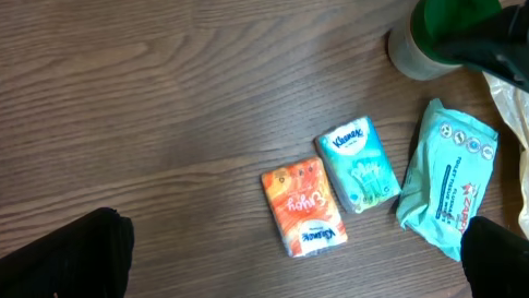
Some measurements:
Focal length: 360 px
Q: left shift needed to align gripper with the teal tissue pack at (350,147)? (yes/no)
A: No.
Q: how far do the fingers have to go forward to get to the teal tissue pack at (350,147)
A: 18.5cm.
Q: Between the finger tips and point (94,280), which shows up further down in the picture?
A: Point (94,280).
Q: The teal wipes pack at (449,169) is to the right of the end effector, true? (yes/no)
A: Yes.
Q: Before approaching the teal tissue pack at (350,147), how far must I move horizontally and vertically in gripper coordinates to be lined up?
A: 4.7cm to the right, 9.3cm down.
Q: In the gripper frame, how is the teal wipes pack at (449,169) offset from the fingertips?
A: 13.8cm to the right, 11.7cm down, 18.7cm forward.
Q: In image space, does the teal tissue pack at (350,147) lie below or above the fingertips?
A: Above.
